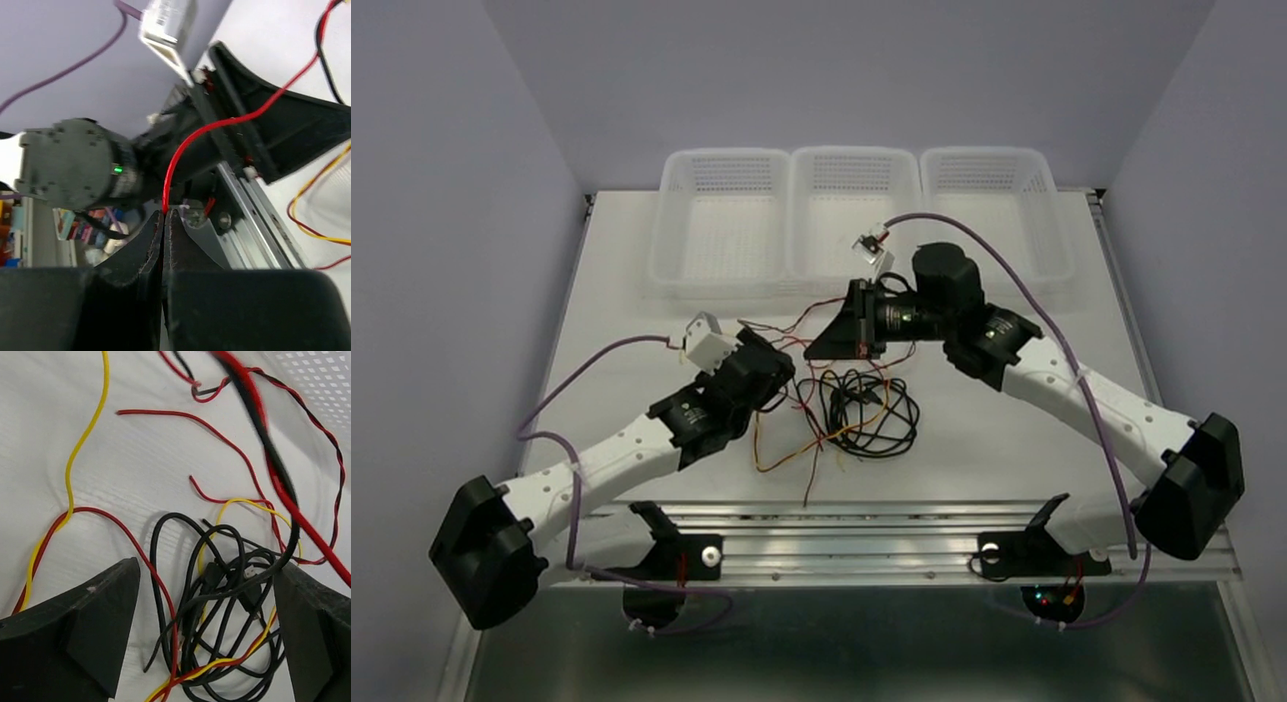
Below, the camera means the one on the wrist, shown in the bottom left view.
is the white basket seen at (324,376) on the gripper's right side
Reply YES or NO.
YES
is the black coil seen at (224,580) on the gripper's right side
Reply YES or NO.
YES
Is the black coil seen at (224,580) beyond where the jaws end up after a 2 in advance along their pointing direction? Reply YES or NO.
YES
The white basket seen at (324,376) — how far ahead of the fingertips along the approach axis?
roughly 207 mm
